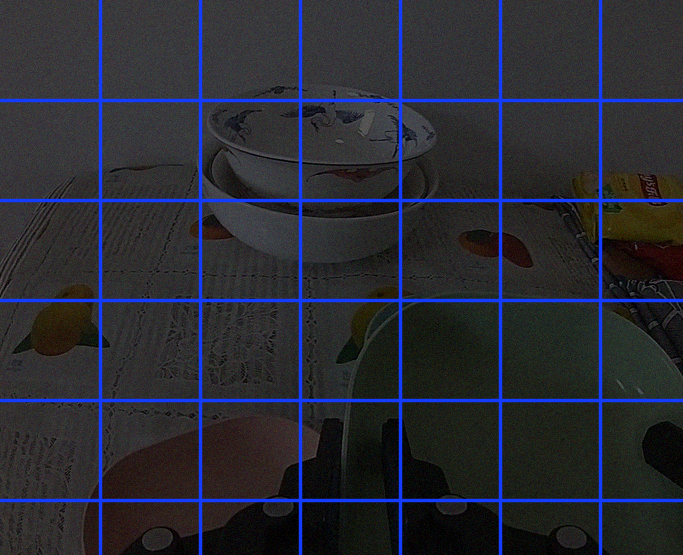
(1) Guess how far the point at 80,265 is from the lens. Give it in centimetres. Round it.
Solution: 28
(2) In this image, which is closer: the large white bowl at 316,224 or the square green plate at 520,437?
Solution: square green plate
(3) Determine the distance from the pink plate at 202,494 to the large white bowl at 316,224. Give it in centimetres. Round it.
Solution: 17
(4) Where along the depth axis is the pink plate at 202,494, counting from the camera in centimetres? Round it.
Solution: 17
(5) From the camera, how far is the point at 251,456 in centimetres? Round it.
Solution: 18
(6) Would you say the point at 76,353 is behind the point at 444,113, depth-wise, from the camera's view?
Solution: nope
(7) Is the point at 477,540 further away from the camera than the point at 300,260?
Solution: nope
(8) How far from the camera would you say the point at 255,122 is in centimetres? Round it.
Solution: 33
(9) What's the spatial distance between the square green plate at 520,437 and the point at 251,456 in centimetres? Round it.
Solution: 13
